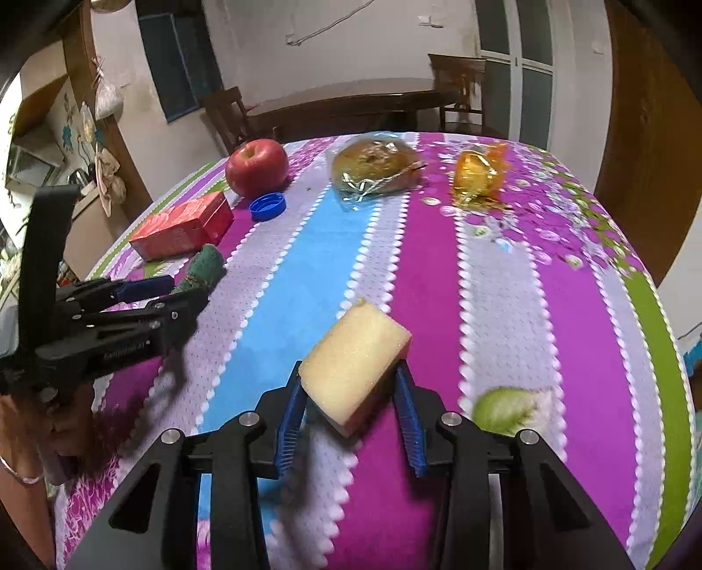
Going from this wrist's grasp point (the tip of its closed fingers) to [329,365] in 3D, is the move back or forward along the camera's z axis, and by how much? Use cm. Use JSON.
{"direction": "back", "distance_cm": 3.0}

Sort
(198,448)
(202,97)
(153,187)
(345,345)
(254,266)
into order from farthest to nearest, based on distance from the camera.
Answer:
(202,97) > (153,187) > (254,266) > (345,345) > (198,448)

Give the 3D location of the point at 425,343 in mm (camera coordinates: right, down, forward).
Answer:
(39, 24, 137)

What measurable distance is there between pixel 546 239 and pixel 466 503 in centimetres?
21.4

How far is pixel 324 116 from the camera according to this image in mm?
904

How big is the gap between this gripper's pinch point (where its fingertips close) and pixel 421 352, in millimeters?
36

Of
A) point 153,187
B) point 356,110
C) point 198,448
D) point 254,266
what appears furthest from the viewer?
point 153,187

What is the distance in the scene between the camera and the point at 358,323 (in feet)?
0.357

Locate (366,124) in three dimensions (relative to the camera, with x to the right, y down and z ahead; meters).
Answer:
(0.063, -0.733, 0.962)

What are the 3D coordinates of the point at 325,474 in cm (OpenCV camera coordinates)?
(-1.1, 7.7, 9.9)

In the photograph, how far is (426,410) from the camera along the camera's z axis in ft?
0.261

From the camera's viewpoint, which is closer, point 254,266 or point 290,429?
point 290,429

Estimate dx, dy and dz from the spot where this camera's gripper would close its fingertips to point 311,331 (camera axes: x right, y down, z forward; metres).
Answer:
(-0.024, -0.017, 0.024)

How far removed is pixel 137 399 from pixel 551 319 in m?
0.277

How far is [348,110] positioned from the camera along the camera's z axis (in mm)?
866

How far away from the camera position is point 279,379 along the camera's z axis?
13.5 centimetres

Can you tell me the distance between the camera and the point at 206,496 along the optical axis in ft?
0.299

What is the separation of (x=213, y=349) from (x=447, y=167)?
30.5 centimetres

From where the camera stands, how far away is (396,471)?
0.315 feet

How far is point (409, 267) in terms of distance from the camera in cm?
17.6

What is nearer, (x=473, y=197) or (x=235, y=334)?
(x=235, y=334)

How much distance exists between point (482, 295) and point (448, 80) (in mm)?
2065

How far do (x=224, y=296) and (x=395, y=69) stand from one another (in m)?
2.140

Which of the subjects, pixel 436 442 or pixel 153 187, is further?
pixel 153 187

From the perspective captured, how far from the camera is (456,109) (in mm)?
1532

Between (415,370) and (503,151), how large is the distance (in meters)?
0.246

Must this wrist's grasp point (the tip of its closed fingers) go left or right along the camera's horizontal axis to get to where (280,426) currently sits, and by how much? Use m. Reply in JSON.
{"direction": "left", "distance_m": 0.022}
